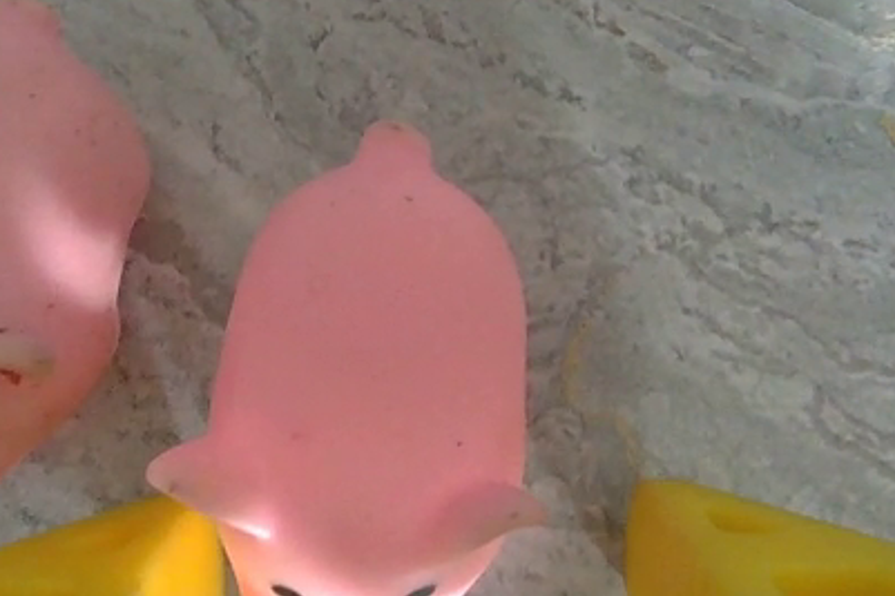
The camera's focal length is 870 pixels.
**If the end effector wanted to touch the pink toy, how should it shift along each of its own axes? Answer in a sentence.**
In the end effector's own frame, reaching the pink toy takes a move of 5 mm left, 24 mm up and 9 mm back.

